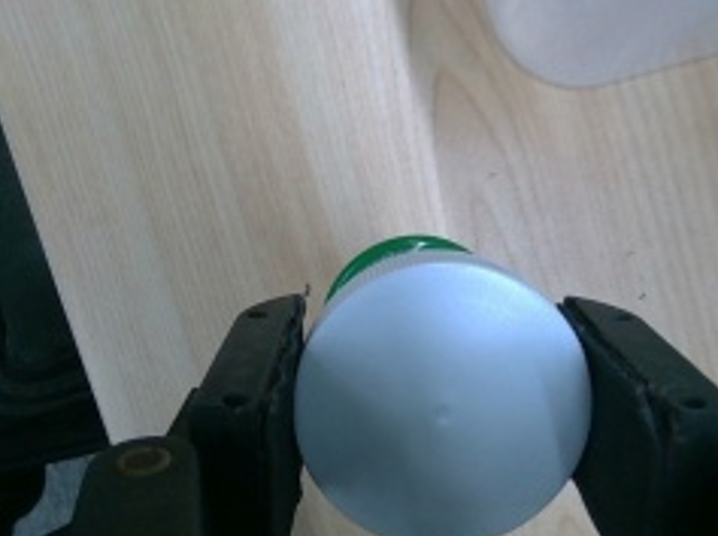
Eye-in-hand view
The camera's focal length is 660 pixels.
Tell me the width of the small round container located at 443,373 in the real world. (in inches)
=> Probably around 1.6 inches.
